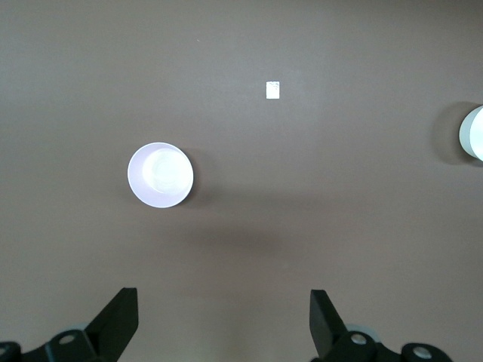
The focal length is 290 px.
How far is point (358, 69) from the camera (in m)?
0.530
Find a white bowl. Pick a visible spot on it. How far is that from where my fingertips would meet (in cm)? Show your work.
Where the fingertips would meet: pixel (225, 294), depth ≈ 16.4 cm
White bowl: pixel (160, 170), depth ≈ 56.8 cm
Forward = object depth - fingertip depth = 56.8 - 16.4 = 40.4 cm
Right of the fingertips ≈ -15.2 cm
Down from the fingertips ≈ -9.0 cm
Total distance = √(forward² + right² + down²) = √(40.4² + (-15.2)² + (-9.0)²) = 44.1 cm
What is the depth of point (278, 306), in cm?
61.8
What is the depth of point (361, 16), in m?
0.514
